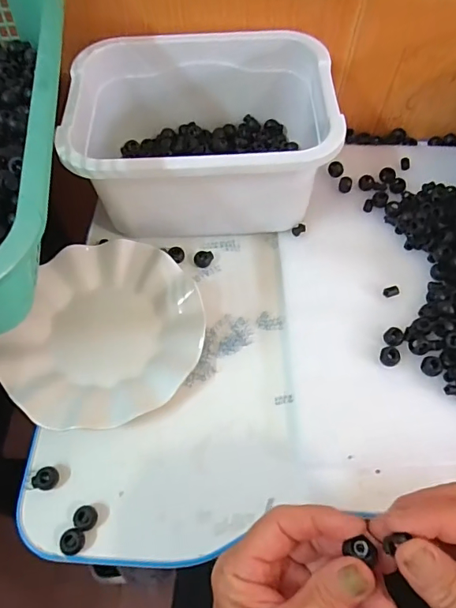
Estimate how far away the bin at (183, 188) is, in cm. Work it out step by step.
Edge pixels: (54, 137), (345, 137)
Physical size ≈ 29.9 cm
Apparent size = 345 - 54 = 291 px
Focal length ≈ 460 px
Distance = focal length × physical size / apparent size = 460 × 29.9 / 291 = 47.3 cm
